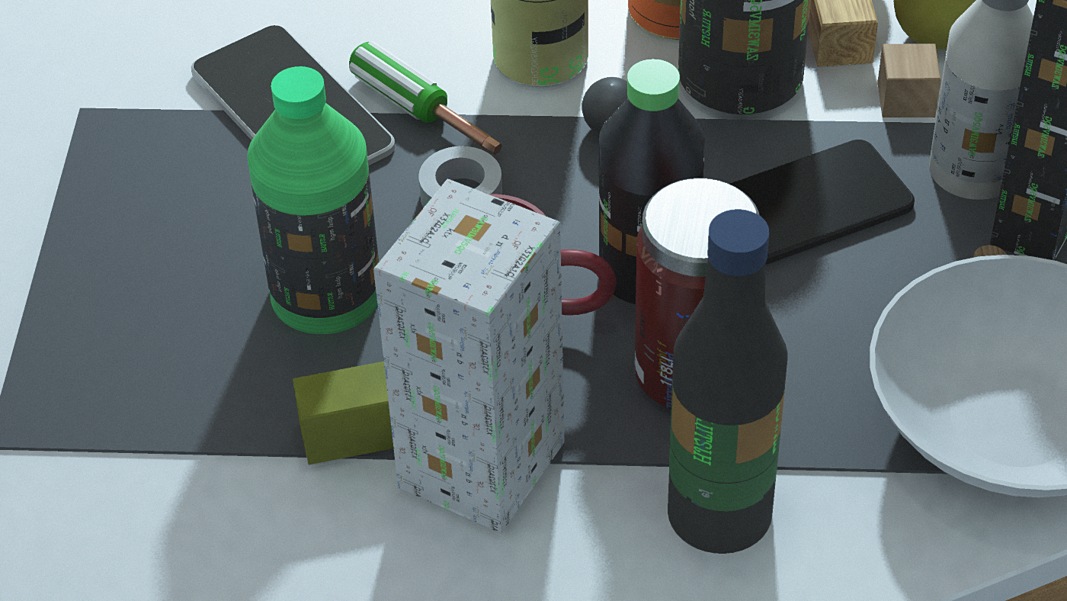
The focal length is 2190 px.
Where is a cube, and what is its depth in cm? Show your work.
Position in the image: (842, 31)
Edge pixels: (809, 33), (876, 33)
Size in the image = 876 − 809 = 67 px
Physical size ≈ 4.6 cm
Depth = focal length × physical size ÷ size in the image = 2190 × 4.6 ÷ 67 = 150.4 cm
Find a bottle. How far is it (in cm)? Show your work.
Position in the image: (727, 396)
Edge pixels: (672, 378), (784, 383)
Size in the image = √((784 − 672)² + (383 − 378)²) = 112 px
Physical size ≈ 5.9 cm
Depth = focal length × physical size ÷ size in the image = 2190 × 5.9 ÷ 112 = 115.4 cm
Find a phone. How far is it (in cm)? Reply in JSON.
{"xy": [825, 197], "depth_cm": 140.5}
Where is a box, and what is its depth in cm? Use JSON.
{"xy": [473, 352], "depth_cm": 113.3}
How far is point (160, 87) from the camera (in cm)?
150.6
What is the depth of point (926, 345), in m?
1.305
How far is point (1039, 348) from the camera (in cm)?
131.4
